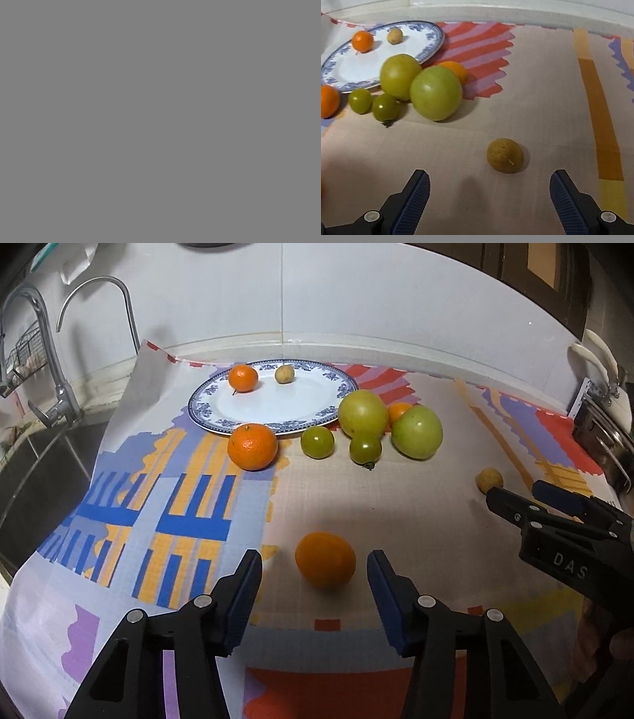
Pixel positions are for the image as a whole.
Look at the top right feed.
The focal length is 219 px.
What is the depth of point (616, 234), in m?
0.06
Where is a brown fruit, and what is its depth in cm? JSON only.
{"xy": [505, 155], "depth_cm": 15.2}
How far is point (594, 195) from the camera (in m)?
0.15
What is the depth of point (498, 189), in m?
0.15
